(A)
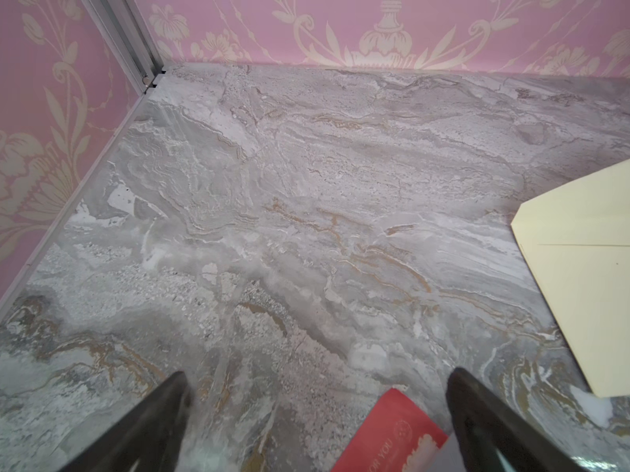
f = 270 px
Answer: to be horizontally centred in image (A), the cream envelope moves left.
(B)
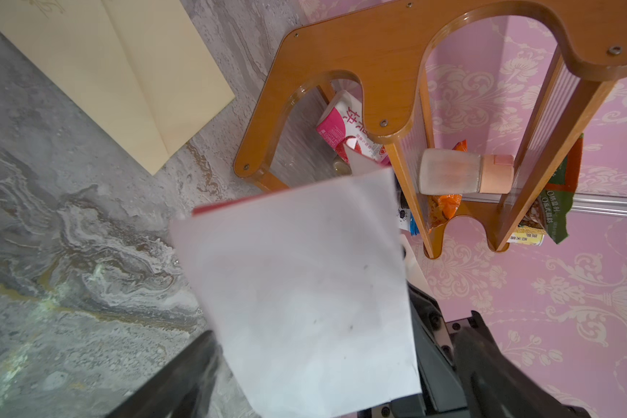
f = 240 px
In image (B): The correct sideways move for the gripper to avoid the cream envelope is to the right.
